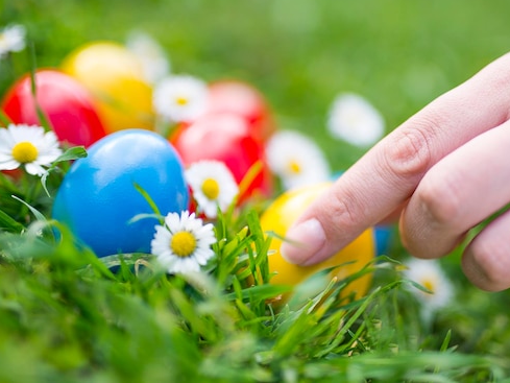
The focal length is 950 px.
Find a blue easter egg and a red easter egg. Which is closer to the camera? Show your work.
Blue easter egg: pixel (117, 191), depth ≈ 28.5 cm
Red easter egg: pixel (55, 106), depth ≈ 32.2 cm
Compare the depths: 28.5 < 32.2
Closer to the camera: blue easter egg
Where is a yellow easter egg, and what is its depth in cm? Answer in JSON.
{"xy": [300, 273], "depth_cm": 29.9}
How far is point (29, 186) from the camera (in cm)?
29.6
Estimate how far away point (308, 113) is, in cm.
47.3
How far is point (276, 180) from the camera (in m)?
0.382
